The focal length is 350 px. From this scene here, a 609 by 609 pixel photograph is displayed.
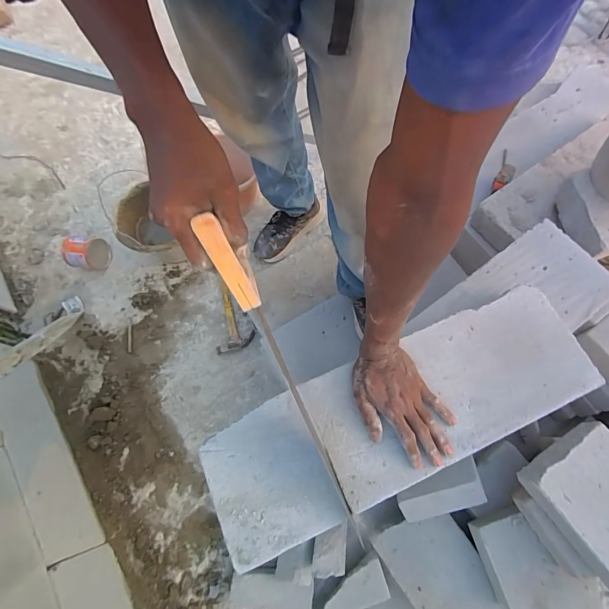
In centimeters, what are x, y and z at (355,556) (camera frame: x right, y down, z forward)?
(12.7, 61.1, 79.1)

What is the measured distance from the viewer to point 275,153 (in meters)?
0.858

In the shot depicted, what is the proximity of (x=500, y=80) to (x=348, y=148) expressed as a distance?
10.04 inches

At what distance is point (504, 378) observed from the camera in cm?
50.0

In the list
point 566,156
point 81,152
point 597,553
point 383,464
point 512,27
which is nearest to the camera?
point 512,27

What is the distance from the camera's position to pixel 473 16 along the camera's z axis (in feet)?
0.585

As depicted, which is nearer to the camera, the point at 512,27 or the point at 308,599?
the point at 512,27

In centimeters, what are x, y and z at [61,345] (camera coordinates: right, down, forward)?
(-72.5, 13.3, 114.4)

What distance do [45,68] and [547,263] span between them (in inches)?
39.41

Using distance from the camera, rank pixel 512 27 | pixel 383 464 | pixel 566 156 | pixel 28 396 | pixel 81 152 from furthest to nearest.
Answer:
pixel 81 152 > pixel 28 396 > pixel 566 156 > pixel 383 464 > pixel 512 27

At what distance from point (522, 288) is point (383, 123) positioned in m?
0.352

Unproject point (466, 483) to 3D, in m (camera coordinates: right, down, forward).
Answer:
(0.369, 0.409, 0.728)

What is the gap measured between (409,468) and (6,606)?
2.376 feet

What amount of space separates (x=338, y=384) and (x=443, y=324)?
0.644ft

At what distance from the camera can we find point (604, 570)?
552mm

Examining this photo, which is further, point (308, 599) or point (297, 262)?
point (297, 262)

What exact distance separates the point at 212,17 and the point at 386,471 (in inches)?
27.55

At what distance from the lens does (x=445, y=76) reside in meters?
0.200

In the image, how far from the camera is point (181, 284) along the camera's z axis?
1199 millimetres

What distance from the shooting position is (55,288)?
4.009ft

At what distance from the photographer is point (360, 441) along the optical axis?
1.597 feet

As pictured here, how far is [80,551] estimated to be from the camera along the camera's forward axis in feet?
2.638

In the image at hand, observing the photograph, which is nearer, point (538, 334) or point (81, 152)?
point (538, 334)
